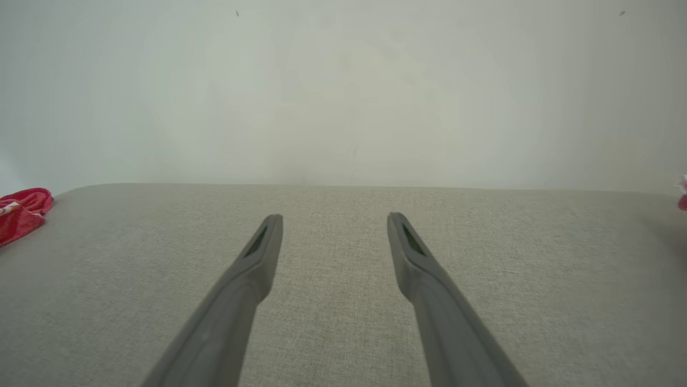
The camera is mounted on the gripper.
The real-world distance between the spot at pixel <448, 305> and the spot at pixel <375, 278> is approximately 14.6 cm.
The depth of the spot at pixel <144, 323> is 19.4 cm.
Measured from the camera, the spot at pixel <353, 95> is 46.5 cm away.
